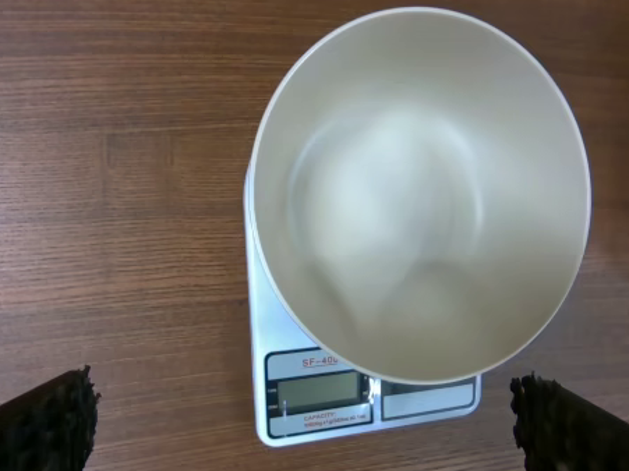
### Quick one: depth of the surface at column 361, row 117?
9.9 inches.

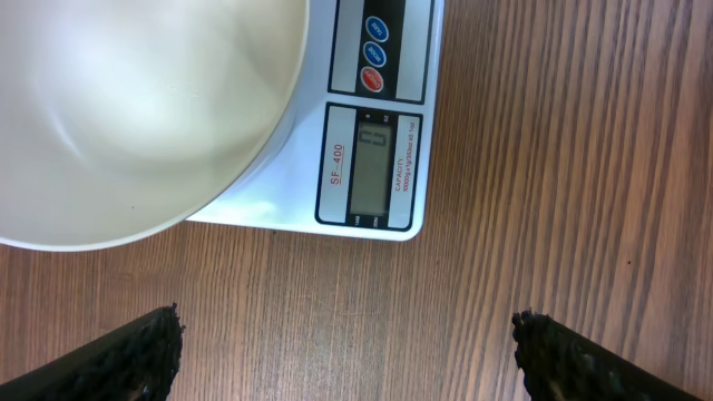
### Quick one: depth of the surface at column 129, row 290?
8.9 inches.

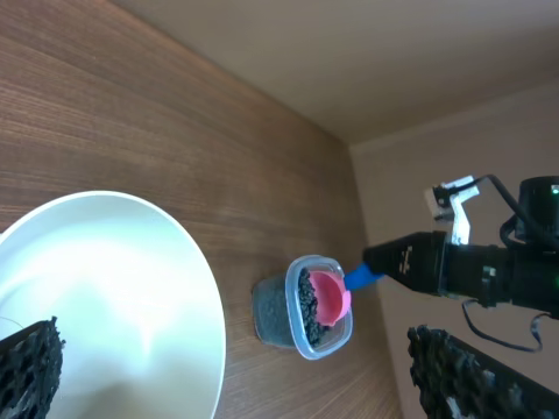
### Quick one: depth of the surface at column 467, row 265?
15.4 inches.

